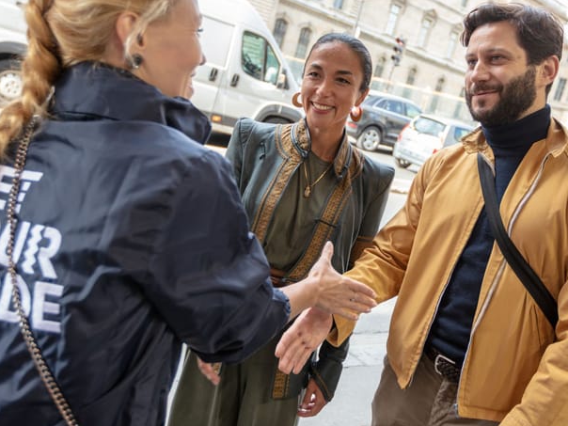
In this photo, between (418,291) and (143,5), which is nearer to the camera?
(143,5)

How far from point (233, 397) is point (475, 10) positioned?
1.56 meters

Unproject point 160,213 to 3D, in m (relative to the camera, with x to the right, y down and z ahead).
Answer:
(-0.21, 0.00, 1.00)

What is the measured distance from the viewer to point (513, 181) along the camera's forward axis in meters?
1.66

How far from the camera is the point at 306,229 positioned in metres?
1.98

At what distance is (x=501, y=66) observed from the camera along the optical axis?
1676mm

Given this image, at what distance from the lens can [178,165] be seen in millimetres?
1011

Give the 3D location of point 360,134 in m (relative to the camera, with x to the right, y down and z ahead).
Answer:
(2.23, -2.29, 15.95)

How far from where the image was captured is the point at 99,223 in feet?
3.22

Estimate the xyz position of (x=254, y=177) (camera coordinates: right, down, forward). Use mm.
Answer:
(-105, -132, 2045)

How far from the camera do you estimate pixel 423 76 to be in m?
42.7

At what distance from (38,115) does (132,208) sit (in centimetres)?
30

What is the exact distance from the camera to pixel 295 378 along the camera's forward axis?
1997mm

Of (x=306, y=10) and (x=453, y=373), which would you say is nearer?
(x=453, y=373)

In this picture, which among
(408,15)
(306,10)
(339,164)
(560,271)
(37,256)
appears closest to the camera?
(37,256)

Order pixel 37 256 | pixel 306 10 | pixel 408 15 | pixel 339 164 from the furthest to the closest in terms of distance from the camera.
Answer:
pixel 408 15 → pixel 306 10 → pixel 339 164 → pixel 37 256

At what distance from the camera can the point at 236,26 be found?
34.1 ft

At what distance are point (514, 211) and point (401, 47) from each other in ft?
88.2

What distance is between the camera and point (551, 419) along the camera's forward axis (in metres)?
1.45

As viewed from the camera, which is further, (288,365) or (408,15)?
(408,15)

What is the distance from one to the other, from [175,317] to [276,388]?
0.99 meters

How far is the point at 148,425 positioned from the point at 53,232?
0.43 metres

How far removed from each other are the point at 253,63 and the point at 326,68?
908cm
